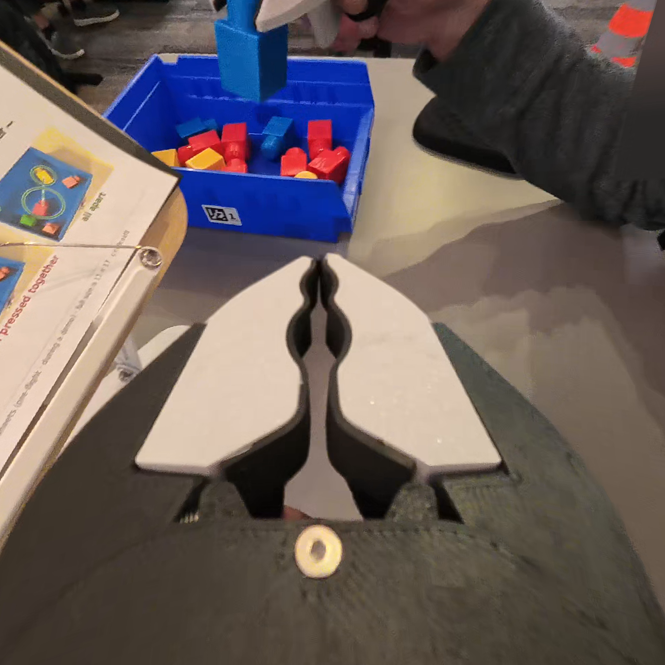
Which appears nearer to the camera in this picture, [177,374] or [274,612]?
[274,612]

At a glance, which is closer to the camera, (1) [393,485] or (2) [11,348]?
(1) [393,485]

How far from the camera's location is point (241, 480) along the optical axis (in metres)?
0.07

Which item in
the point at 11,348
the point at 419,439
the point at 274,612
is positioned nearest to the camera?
the point at 274,612

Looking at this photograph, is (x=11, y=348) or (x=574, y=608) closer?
(x=574, y=608)

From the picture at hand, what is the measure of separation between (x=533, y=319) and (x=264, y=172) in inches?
14.42

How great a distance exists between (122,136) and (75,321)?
0.403 ft

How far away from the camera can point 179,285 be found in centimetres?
40.7

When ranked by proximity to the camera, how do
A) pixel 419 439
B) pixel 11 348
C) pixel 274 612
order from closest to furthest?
pixel 274 612 < pixel 419 439 < pixel 11 348

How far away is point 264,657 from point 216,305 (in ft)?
1.23

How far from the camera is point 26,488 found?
15.8 cm

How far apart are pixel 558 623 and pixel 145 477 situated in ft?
0.20

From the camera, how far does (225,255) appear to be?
0.42m

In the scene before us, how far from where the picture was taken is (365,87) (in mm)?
434

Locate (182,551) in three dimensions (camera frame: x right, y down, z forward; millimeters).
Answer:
(-20, 28, 52)

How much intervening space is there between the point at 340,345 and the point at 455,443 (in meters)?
0.04

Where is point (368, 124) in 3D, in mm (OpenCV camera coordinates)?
(45, -265, 446)

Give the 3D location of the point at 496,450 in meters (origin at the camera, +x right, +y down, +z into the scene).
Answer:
(0.029, 0.020, 0.069)

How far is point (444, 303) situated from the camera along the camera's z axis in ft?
1.26

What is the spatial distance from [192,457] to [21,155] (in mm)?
213

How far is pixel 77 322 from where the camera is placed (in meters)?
0.18

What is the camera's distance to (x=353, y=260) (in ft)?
1.35

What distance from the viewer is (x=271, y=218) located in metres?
0.40
